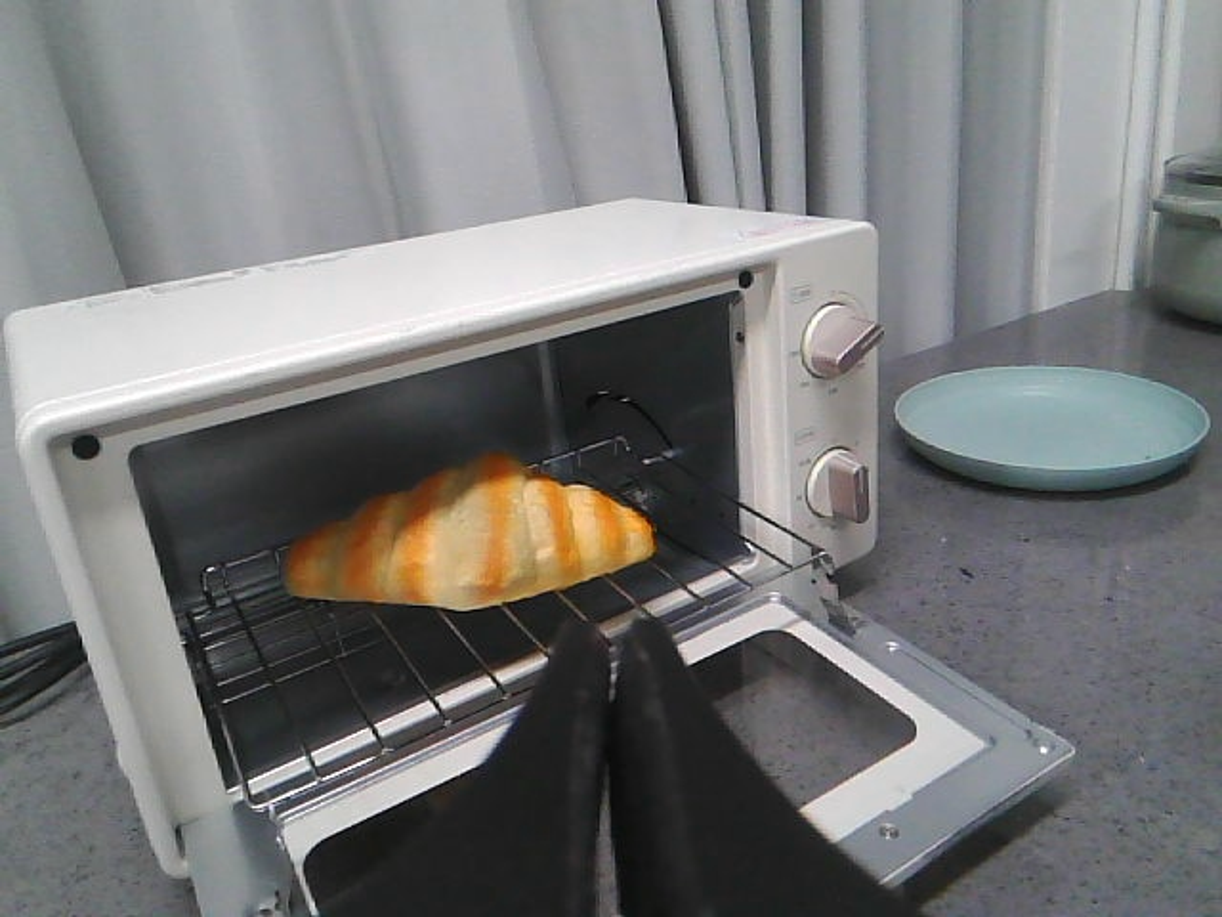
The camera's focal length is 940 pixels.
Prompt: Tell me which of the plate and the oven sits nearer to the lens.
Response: the oven

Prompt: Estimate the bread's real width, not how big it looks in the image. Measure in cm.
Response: about 6.2 cm

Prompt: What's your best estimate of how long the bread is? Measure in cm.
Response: about 14.5 cm

